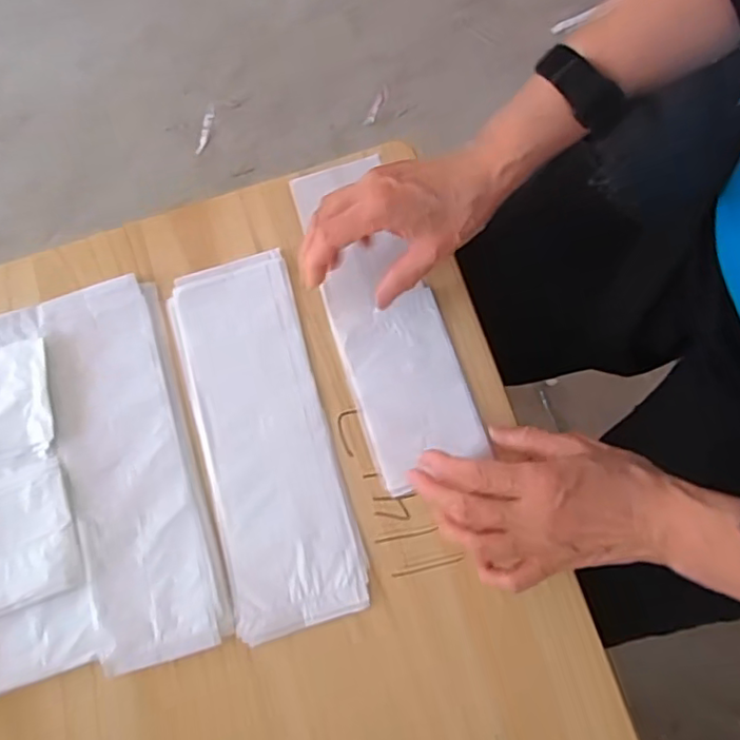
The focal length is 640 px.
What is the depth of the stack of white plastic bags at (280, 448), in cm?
45.4
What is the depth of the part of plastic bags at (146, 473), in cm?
44.9
